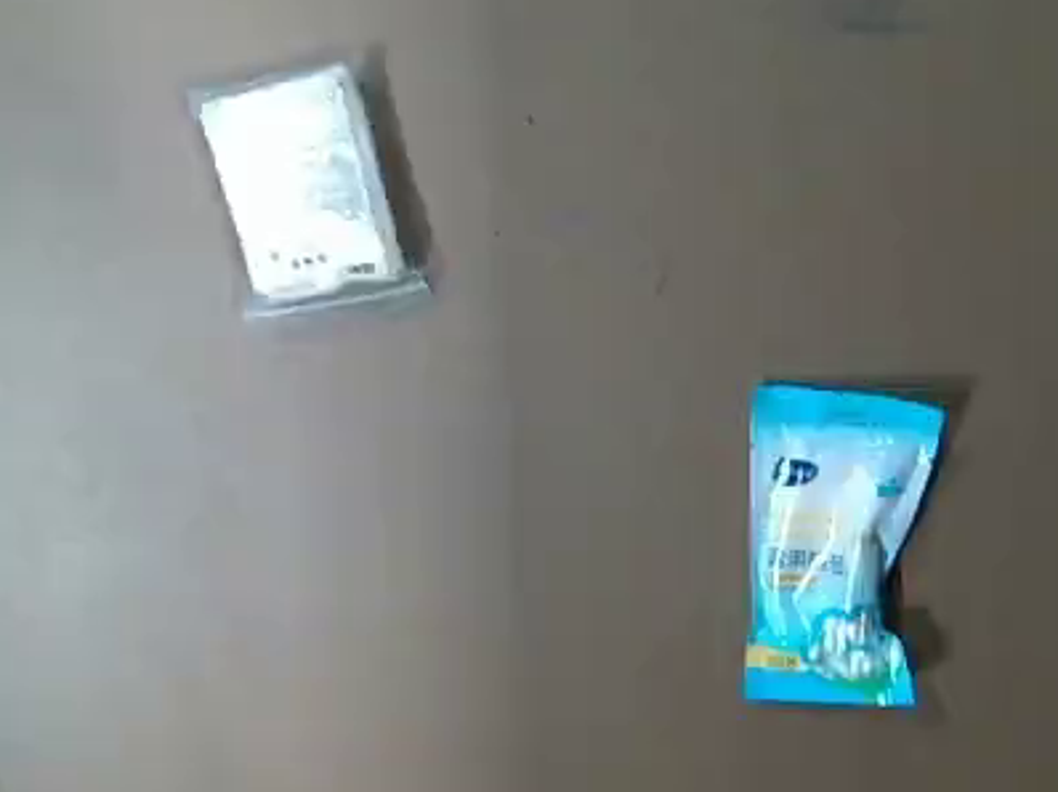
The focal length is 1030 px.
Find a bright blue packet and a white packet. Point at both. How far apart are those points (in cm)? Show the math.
Bright blue packet: pixel (836, 538), depth: about 52.9 cm
White packet: pixel (309, 187), depth: about 48.1 cm
Gap across the image: about 30.7 cm
Depth gap = 52.9 - 48.1 = 4.8 cm
Distance = sqrt(gap across the image^2 + depth gap^2) = sqrt(30.7^2 + 4.8^2) = 31.1 cm
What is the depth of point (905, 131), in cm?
48.4
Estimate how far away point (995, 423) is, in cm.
52.4
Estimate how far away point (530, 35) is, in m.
0.48
